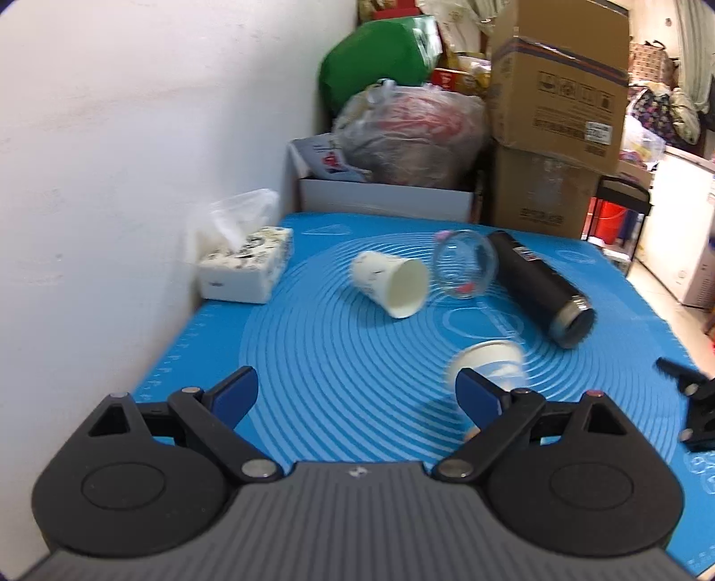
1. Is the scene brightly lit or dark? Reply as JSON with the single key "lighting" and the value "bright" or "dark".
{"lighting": "bright"}
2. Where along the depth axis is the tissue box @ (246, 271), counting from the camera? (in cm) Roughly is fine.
It's about 38 cm away.
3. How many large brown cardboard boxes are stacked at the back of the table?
There are two large brown cardboard boxes stacked there.
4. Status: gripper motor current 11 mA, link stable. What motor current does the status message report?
11 mA
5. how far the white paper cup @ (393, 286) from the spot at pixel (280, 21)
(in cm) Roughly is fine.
56 cm
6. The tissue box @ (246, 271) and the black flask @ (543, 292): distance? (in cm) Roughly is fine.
Somewhere around 35 cm.
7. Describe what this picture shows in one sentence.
A black two-fingered gripper is held over a table with a blue patterned cover, on which drink containers and a tissue box sit in front of bags and cardboard packaging.
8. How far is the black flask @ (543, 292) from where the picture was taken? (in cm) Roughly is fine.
Roughly 34 cm.
